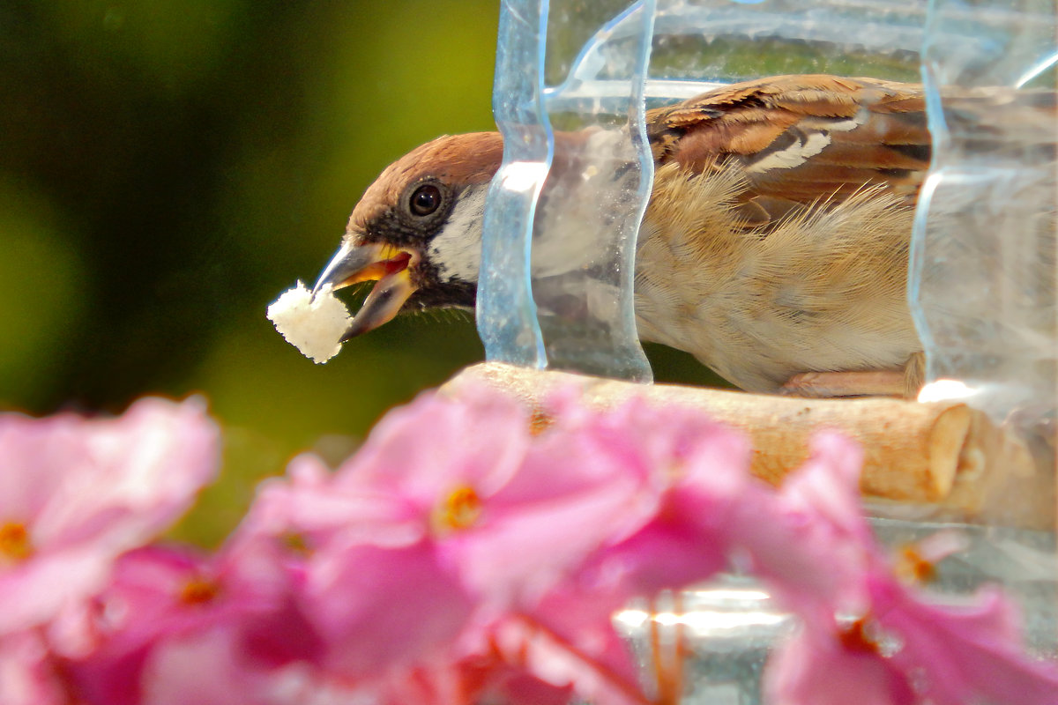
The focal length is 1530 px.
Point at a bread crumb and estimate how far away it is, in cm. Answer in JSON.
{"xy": [311, 322], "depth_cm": 19.1}
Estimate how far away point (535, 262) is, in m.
0.164
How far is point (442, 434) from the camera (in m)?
0.110
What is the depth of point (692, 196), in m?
0.228
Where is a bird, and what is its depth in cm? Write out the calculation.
Location: (708, 234)
Edges: (344, 234), (911, 226)
Size in the image = sqrt((911 - 344)**2 + (234 - 226)**2) = 567 px
Real size ~ 8.5 cm
Depth = focal length * real size / size in the image = 1530 * 8.5 / 567 = 22.9 cm
